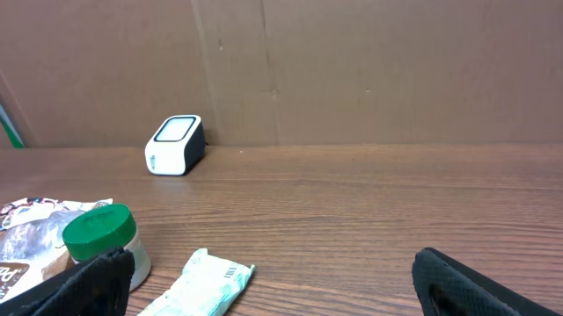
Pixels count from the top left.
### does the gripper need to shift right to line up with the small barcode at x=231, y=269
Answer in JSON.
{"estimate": false}

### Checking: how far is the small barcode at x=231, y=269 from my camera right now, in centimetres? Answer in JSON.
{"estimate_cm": 30.8}

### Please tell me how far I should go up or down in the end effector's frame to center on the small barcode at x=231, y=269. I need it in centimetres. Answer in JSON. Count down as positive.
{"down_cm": 16.8}

